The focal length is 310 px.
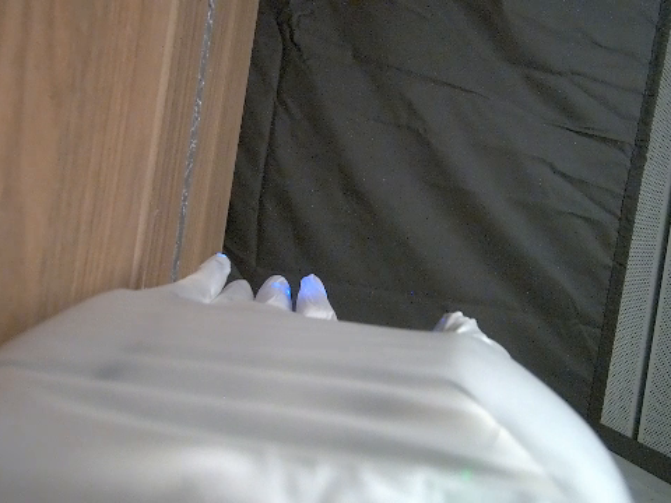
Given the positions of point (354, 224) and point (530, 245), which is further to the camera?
point (530, 245)

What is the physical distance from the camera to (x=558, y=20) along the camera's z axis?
0.671 metres

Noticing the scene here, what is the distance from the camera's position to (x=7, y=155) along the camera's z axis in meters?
0.086

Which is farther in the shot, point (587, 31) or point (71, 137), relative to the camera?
point (587, 31)

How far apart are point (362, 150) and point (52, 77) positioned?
1.675 ft

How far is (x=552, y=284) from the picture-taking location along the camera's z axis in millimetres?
673

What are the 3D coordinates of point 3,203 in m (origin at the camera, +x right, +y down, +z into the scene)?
(-0.104, -0.014, 0.086)

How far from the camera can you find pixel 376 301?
58.4cm

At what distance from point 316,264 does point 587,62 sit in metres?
0.652

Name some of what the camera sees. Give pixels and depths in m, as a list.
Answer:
- dark curtain (448, 154): 0.616 m

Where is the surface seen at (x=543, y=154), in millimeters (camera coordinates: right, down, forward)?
(397, -173, 666)

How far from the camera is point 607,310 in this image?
70.3 cm

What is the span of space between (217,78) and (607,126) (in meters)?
0.764

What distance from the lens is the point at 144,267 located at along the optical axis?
0.201m

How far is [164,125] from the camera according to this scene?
202 mm

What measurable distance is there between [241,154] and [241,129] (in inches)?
1.52

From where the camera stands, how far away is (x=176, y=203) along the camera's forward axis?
0.248 meters

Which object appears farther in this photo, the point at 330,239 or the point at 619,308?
the point at 619,308
